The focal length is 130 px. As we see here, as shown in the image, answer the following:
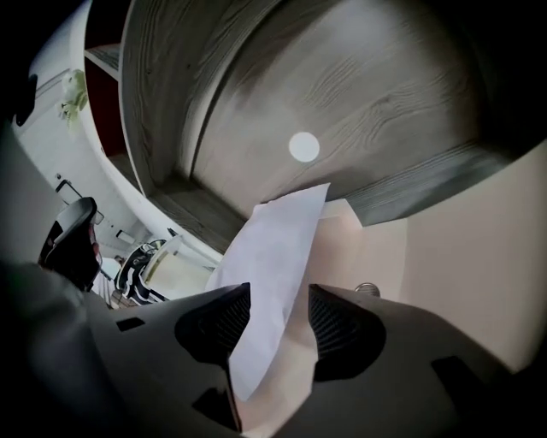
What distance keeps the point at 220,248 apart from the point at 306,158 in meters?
0.316

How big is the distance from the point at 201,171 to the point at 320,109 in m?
0.309

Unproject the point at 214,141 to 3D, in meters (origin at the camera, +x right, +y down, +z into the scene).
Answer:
(-0.123, -0.157, 0.228)

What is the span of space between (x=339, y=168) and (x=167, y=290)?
983 mm

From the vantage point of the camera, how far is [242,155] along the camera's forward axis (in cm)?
23.7

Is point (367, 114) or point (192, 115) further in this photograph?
point (192, 115)

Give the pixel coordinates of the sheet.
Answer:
(275, 257)

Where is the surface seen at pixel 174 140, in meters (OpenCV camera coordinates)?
(-0.226, -0.174, 0.221)

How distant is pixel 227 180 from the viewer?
30.5 centimetres

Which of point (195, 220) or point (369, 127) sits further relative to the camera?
point (195, 220)

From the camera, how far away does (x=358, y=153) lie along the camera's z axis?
164 mm

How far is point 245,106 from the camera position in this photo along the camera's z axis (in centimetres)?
16.2

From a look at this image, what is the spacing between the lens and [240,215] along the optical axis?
40.3 centimetres

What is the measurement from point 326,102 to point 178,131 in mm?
289

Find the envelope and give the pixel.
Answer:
(444, 257)

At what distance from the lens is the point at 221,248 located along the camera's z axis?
1.149 ft

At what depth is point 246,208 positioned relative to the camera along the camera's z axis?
0.366m

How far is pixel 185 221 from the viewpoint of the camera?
31.1cm

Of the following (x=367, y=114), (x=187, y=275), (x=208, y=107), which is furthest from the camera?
(x=187, y=275)
